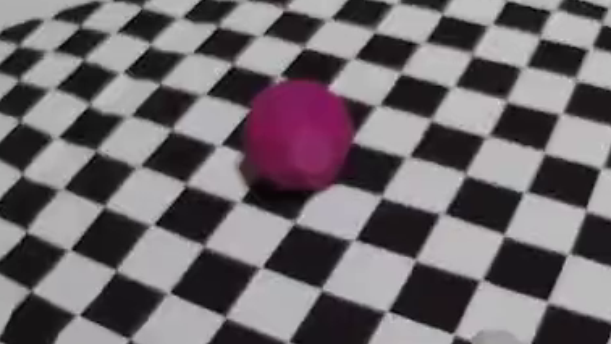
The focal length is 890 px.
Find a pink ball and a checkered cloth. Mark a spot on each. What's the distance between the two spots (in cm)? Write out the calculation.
Pink ball: pixel (299, 128), depth: about 26.0 cm
Checkered cloth: pixel (598, 168), depth: about 28.3 cm
Gap in the image plane: about 9.5 cm
Depth gap = 28.3 - 26.0 = 2.3 cm
Distance = sqrt(gap in the image plane^2 + depth gap^2) = sqrt(9.5^2 + 2.3^2) = 9.8 cm
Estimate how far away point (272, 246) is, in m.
0.263
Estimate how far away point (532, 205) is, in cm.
27.3
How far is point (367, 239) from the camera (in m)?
0.265
